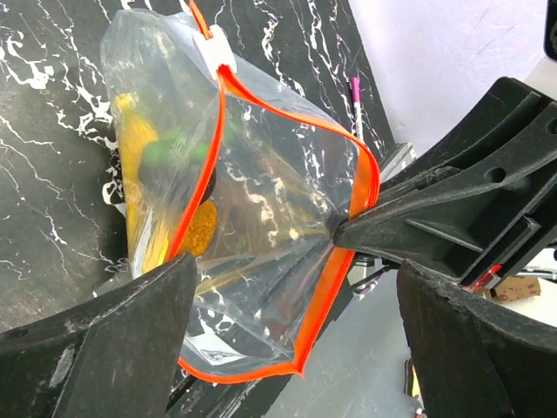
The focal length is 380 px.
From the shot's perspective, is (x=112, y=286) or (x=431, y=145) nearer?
(x=112, y=286)

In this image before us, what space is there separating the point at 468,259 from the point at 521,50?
0.545 metres

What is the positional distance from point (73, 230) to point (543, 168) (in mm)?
349

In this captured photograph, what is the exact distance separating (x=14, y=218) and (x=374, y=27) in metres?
0.644

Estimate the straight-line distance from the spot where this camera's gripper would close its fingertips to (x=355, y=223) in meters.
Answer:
0.042

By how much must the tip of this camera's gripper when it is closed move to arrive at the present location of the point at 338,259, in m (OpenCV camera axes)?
(0.024, 0.005, 0.041)

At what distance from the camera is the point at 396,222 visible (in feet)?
0.589

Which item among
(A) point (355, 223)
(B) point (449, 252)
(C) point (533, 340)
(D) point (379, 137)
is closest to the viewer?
(C) point (533, 340)

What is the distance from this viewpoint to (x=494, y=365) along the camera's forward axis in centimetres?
6.8

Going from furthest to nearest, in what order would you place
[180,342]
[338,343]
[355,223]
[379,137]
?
[379,137] → [338,343] → [355,223] → [180,342]

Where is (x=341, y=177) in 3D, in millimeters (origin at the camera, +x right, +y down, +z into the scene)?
(30, -15, 174)

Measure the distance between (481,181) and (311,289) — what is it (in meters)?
0.099

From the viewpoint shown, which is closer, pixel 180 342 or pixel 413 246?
pixel 180 342

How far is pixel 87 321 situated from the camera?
3.16 inches

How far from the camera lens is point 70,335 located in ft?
0.233

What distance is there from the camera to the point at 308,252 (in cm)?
18.8

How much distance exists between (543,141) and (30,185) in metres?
0.356

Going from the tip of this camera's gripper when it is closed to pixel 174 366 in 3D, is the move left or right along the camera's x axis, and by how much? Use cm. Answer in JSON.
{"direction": "left", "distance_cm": 4.0}

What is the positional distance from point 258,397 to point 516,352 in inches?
18.58

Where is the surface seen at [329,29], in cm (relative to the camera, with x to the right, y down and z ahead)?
(8.3, -29.2, 60.7)

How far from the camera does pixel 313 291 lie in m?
0.198

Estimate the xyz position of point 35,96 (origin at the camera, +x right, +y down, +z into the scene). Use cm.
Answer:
(-20.1, -9.3, 32.0)

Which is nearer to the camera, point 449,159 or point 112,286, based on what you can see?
point 449,159

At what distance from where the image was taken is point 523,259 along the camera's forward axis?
189mm

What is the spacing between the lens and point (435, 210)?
0.181m

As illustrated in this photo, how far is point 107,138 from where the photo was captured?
36.0 cm

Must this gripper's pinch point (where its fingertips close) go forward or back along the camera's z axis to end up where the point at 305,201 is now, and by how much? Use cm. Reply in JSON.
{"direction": "forward", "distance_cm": 2.9}
